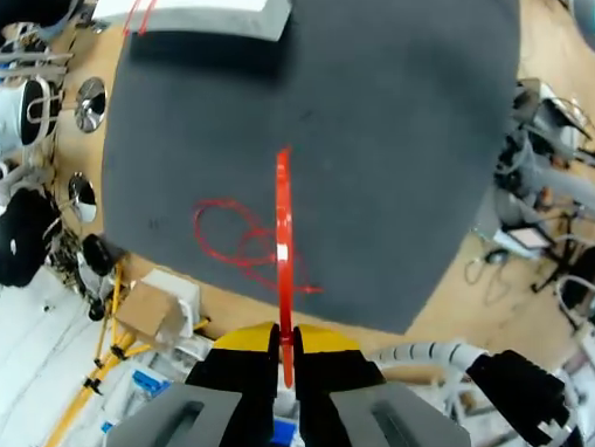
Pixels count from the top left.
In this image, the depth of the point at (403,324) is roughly 45 centimetres.
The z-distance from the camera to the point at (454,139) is 31 centimetres.
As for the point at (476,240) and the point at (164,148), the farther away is the point at (476,240).
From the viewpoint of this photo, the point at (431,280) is 40 centimetres away.
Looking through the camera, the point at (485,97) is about 28 centimetres away.
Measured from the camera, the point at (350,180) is 35 centimetres away.
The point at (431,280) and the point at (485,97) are 34 centimetres apart.
